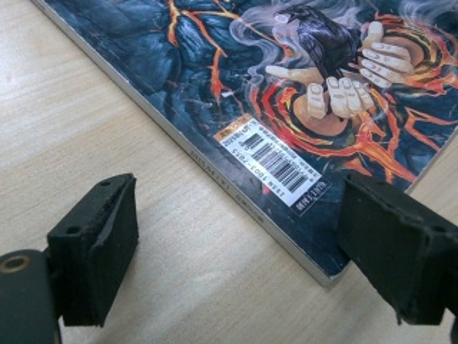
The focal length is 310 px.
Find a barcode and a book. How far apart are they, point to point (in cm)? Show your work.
Barcode: at (279, 166), depth ≈ 11.7 cm
Book: at (302, 91), depth ≈ 13.9 cm
Offset in the image plane ≈ 3.8 cm
Depth offset = 13.9 − 11.7 = 2.2 cm
Distance = √(offset in the image plane² + depth offset²) = √(3.8² + 2.2²) = 4.4 cm
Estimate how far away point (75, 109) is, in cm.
13.0
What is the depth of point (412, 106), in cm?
14.2
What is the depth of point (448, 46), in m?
0.17
